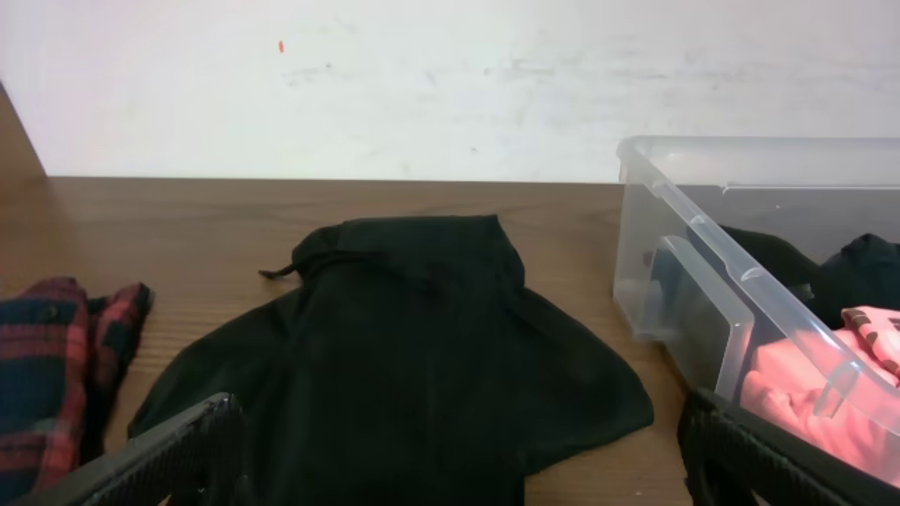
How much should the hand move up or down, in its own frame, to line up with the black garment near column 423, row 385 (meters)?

down: 0.126 meters

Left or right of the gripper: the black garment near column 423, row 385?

left

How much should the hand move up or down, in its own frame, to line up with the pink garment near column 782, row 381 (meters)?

down: 0.075 meters

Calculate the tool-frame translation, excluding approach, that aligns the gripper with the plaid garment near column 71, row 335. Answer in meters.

left: 0.236 meters and down: 0.096 meters

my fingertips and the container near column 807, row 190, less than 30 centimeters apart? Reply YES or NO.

NO

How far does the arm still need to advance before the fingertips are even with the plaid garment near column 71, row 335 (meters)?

0.157 meters

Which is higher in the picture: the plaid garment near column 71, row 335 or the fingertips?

the plaid garment near column 71, row 335

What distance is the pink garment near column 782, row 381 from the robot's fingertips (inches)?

7.8 inches

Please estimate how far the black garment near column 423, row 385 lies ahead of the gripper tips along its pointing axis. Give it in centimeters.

14.8 centimeters

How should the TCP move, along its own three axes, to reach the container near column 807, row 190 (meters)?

right: 0.298 meters, down: 0.046 meters and forward: 0.293 meters

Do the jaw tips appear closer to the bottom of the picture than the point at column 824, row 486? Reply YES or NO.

NO

